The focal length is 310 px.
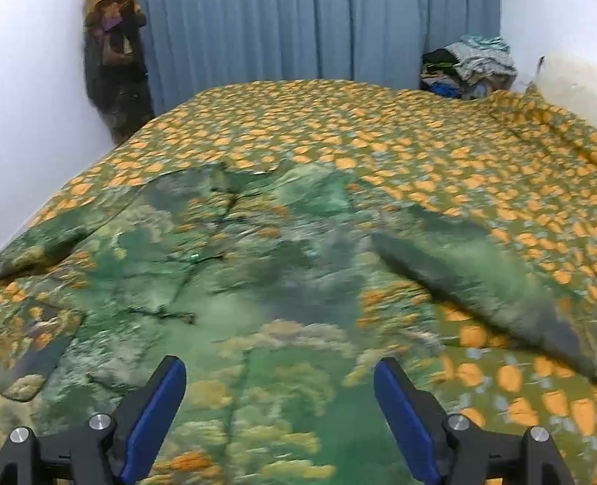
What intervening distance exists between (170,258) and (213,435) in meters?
0.244

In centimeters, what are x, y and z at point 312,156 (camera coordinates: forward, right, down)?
(69.3, 3.4, -19.9)

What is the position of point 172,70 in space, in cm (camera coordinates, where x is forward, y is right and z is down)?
(218.6, -102.8, -150.9)

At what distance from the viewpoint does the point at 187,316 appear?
28.9 centimetres

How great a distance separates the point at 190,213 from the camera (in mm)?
469

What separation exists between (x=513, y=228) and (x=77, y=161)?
256.2 cm

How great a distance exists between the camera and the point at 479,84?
1.805 meters

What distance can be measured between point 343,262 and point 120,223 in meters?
0.359

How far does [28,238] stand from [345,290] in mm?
611

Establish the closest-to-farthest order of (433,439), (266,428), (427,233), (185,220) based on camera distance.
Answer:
(433,439) → (266,428) → (427,233) → (185,220)

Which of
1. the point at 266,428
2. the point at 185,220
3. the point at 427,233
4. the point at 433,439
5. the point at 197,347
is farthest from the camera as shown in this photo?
the point at 185,220

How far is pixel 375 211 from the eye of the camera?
17.13 inches

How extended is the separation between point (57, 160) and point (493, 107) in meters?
2.692

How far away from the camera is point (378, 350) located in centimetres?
25.1

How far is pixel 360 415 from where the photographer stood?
20.3cm

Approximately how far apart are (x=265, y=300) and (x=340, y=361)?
0.101 metres

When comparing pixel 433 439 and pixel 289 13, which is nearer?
pixel 433 439

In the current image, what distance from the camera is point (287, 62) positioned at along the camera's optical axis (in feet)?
6.894

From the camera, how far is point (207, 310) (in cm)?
29.5

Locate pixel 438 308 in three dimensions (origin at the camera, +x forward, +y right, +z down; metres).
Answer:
(0.320, 0.160, 0.071)

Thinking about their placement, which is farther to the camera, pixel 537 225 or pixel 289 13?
pixel 289 13

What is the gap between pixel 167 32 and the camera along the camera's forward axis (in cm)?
195.6

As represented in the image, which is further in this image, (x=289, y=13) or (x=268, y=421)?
(x=289, y=13)
